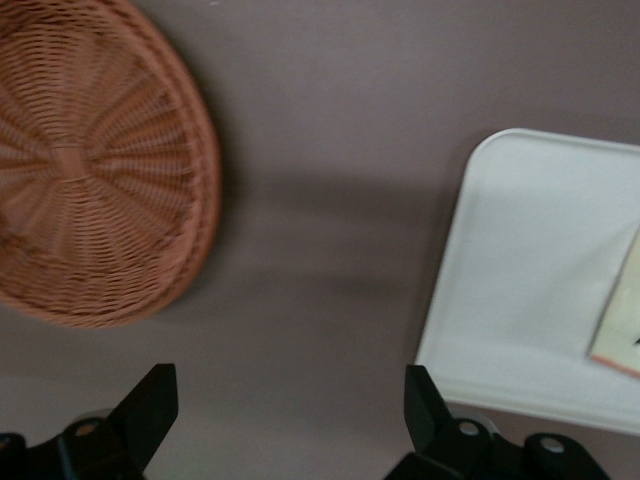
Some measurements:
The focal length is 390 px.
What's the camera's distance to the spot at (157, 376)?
5.2 in
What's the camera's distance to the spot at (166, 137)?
12.9 in
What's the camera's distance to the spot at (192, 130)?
11.1 in
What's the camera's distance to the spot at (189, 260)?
12.5 in
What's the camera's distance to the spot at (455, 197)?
13.2 in
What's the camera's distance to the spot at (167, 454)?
18.5 in
